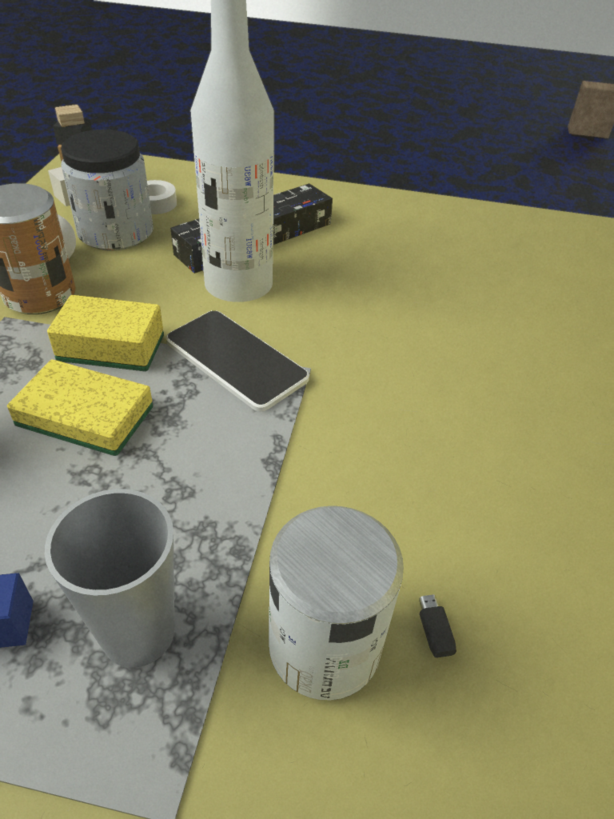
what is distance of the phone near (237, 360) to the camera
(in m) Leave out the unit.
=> 0.618
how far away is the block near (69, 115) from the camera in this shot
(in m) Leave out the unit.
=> 0.777
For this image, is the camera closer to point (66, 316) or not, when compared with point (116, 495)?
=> no
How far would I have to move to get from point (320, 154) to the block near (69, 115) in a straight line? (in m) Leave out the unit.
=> 2.338
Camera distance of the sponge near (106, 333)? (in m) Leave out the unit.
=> 0.592
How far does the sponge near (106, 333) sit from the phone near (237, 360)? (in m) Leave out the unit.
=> 0.122
